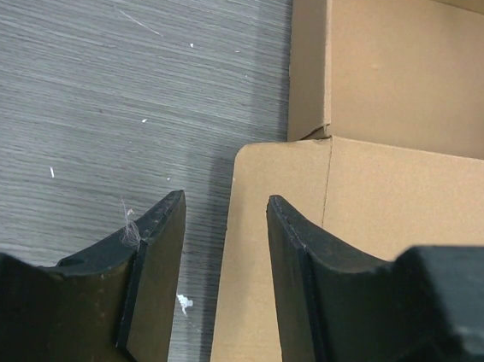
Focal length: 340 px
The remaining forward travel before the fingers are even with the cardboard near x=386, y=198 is 31 mm.
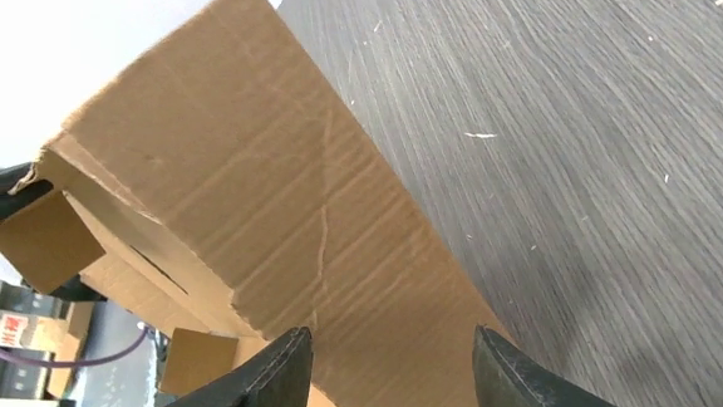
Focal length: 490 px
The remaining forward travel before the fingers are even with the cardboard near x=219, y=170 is 16 mm.
